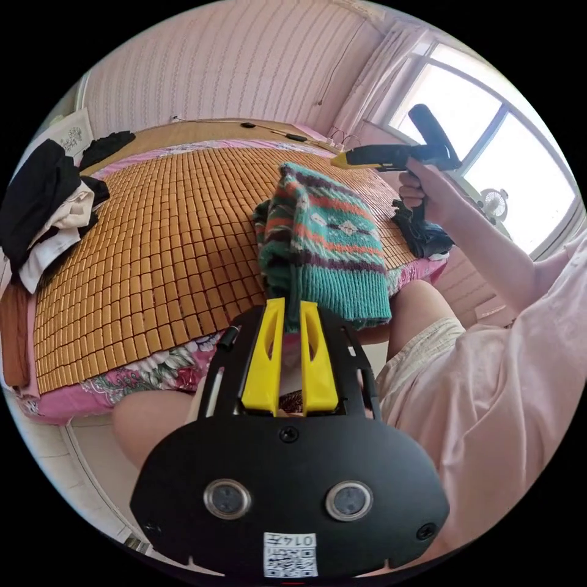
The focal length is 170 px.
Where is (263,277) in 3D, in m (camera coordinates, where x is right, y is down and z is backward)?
(-0.064, -0.043, -0.335)

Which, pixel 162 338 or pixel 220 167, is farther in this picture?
pixel 220 167

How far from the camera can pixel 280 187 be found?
0.295 meters

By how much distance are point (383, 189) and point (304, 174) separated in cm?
95.7

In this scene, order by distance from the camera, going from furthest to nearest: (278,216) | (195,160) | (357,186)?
1. (357,186)
2. (195,160)
3. (278,216)

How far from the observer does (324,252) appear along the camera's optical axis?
0.957 feet

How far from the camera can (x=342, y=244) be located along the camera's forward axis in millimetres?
324

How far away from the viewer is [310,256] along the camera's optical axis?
10.43 inches

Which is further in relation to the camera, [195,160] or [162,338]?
[195,160]

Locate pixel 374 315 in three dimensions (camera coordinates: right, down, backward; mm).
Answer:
(152, 31, -311)

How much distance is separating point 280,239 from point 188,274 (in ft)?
0.633

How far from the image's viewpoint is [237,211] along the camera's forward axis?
415 mm

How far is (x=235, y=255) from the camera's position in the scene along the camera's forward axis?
0.347 meters

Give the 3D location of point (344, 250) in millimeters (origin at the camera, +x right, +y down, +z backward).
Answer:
(95, -96, -320)

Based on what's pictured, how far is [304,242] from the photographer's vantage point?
0.263 meters

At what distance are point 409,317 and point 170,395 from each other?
56.2 centimetres

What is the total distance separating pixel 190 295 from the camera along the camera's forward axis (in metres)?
0.280

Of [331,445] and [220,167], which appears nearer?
[331,445]

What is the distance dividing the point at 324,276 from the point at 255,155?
77.6 cm

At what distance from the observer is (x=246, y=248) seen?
14.39 inches

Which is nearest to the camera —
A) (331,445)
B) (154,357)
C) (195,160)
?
(331,445)

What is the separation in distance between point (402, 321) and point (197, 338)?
0.478 meters

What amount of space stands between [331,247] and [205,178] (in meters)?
0.516
